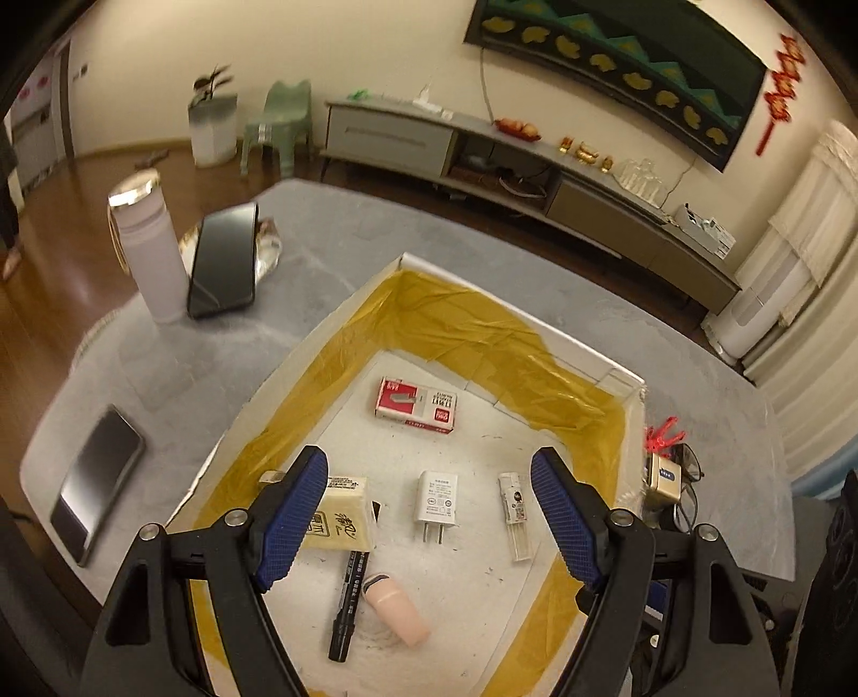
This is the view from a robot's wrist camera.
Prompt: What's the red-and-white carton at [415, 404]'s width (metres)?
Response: About 0.037 m.

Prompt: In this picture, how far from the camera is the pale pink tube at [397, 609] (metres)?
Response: About 0.166 m.

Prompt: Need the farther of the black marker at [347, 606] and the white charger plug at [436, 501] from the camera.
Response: The white charger plug.

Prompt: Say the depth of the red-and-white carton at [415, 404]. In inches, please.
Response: About 11.3 in.

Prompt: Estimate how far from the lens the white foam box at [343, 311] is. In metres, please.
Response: About 0.208 m.

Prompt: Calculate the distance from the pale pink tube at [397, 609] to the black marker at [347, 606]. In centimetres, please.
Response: About 4.2 cm.

